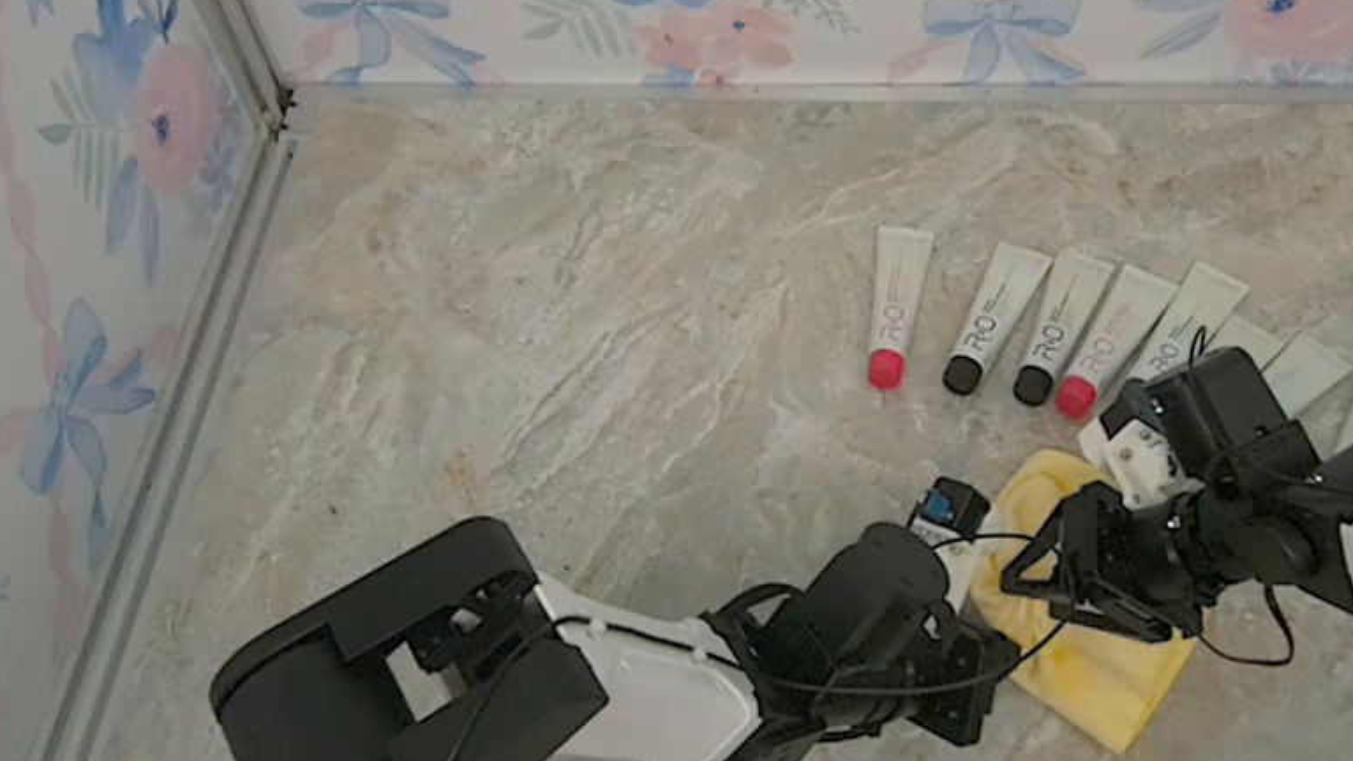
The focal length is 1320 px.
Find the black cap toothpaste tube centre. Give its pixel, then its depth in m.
(1075, 283), 1.085 m
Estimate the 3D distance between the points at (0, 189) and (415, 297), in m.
0.31
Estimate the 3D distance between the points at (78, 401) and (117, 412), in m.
0.07
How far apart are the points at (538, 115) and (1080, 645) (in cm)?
67.4
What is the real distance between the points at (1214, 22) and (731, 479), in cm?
61.7
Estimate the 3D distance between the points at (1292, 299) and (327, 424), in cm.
77.9
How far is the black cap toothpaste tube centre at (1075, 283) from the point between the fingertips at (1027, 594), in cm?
30.1
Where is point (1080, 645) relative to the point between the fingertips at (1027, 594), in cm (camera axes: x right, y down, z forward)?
3.5, 3.4, 0.0
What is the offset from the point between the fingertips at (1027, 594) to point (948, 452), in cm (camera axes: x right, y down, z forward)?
-4.0, -7.1, 13.2
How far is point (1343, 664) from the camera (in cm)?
89.6
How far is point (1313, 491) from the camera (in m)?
0.66
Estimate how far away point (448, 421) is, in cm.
101.4
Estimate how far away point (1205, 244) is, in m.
1.13
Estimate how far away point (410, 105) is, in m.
1.23
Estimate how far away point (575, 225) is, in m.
1.14
